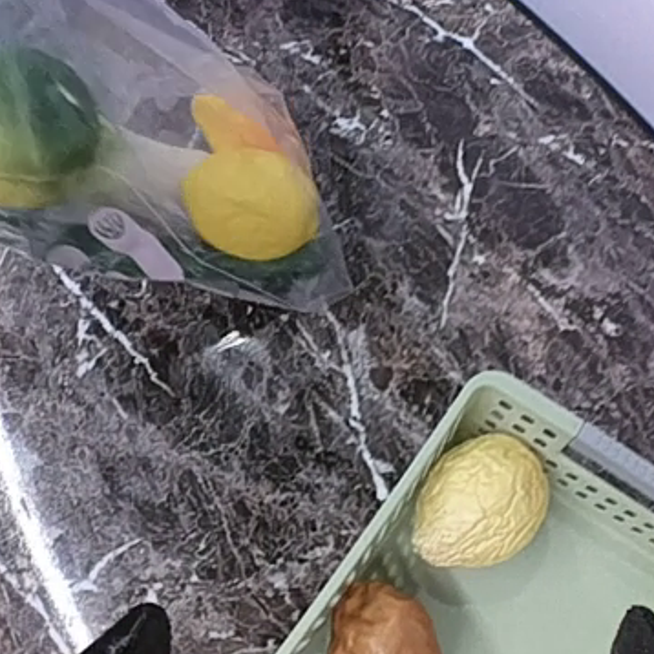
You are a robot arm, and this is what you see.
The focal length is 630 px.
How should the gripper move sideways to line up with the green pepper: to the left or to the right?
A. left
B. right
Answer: A
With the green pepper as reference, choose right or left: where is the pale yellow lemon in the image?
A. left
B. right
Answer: B
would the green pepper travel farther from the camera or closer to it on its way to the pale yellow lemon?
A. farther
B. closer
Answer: A
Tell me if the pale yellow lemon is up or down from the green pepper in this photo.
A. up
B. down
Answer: B
